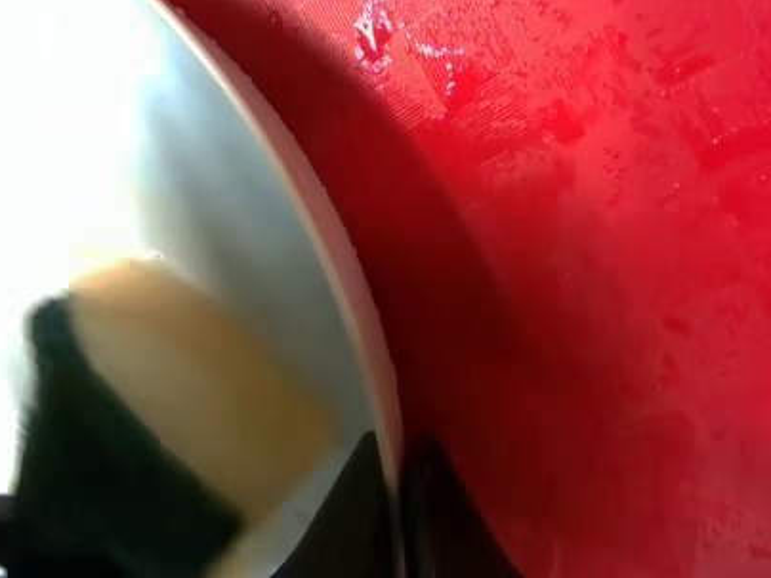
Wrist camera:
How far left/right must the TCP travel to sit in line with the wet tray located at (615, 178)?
right by 28 millimetres

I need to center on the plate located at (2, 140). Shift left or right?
left

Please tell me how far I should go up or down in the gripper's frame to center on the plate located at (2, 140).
up by 37 millimetres

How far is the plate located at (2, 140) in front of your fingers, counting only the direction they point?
around 46 millimetres

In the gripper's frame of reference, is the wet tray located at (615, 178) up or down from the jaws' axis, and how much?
up by 44 millimetres

